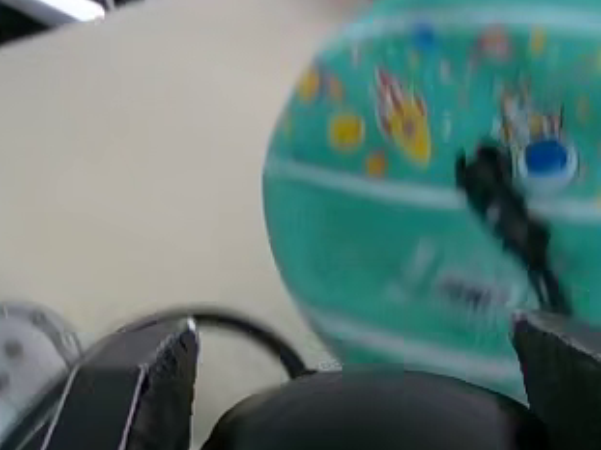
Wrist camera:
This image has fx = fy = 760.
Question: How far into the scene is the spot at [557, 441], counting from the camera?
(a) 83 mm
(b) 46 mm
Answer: a

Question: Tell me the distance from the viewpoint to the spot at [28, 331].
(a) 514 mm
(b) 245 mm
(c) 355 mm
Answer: b

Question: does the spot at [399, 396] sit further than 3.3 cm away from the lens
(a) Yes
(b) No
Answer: a

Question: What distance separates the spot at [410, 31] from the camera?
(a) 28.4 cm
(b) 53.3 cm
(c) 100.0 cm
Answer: a

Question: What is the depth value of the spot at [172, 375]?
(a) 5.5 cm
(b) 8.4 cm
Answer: b

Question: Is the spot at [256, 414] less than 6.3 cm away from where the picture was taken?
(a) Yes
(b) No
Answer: b

